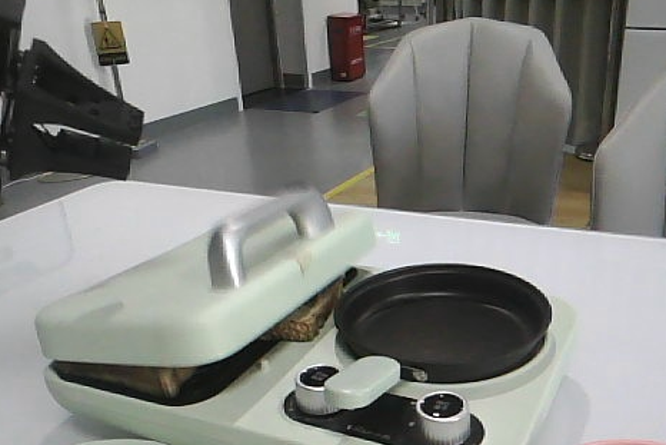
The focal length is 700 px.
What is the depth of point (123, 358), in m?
0.463
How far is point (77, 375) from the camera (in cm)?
50.2
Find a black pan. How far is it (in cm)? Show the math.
Location: (453, 322)
Edge pixels: (336, 323), (549, 323)
Span in pixels = 549 − 336 = 213 px
True span ≈ 15.7 cm
Distance from the camera = focal length × true span ÷ span in pixels = 700 × 15.7 ÷ 213 = 51.6 cm
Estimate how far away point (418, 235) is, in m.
0.892
